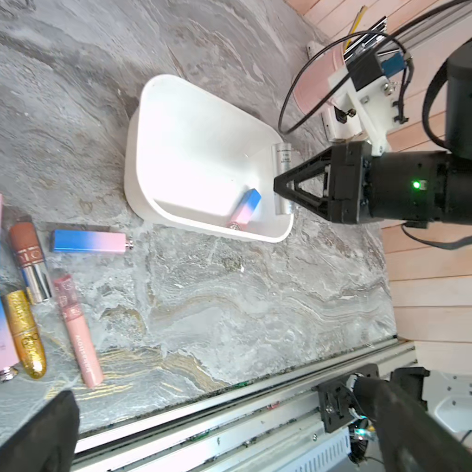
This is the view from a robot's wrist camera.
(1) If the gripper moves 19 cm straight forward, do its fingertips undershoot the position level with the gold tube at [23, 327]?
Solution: no
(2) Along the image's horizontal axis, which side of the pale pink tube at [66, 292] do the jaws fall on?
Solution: right
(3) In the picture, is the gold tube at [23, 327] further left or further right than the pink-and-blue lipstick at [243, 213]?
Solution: left
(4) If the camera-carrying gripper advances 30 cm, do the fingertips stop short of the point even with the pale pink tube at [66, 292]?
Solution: no
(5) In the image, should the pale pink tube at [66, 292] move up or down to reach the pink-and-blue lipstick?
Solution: up
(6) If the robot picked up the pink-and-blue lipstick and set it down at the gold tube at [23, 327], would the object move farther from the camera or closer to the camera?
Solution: closer
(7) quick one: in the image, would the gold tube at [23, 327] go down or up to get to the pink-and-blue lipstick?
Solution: up
